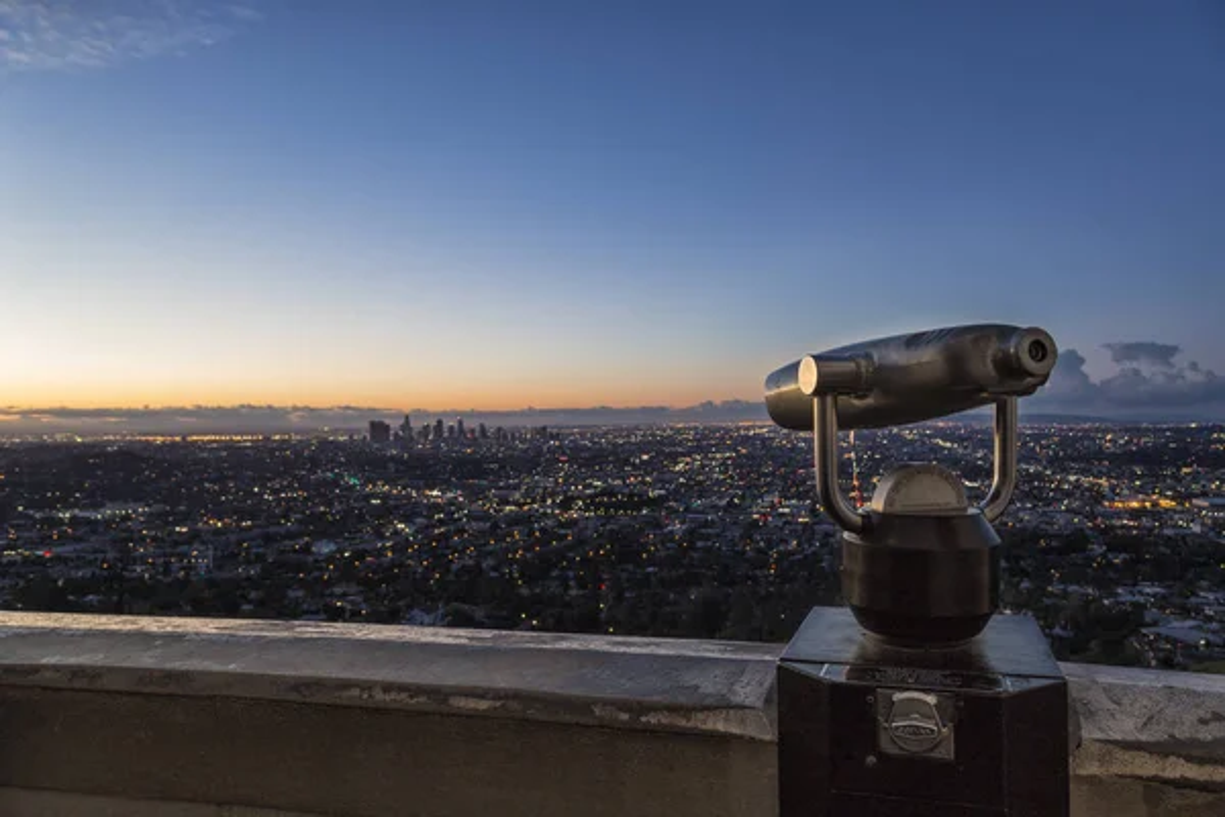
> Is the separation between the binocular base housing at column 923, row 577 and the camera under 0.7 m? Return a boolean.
False
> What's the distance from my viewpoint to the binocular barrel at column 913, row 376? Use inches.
Roughly 54.0 in.
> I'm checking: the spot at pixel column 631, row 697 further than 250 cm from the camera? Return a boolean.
False
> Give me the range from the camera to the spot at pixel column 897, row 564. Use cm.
Roughly 136.7 cm.
